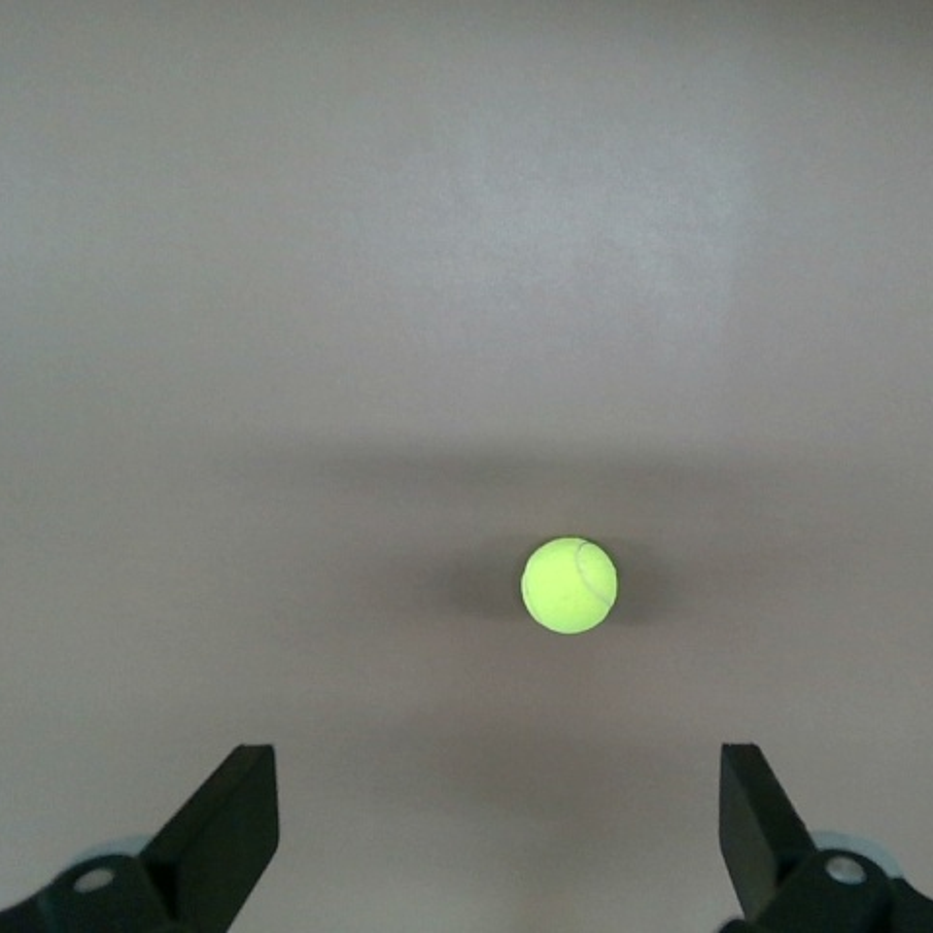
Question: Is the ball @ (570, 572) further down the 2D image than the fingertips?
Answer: No.

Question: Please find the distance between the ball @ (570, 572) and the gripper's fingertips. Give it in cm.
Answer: I'd put it at 30.9 cm.

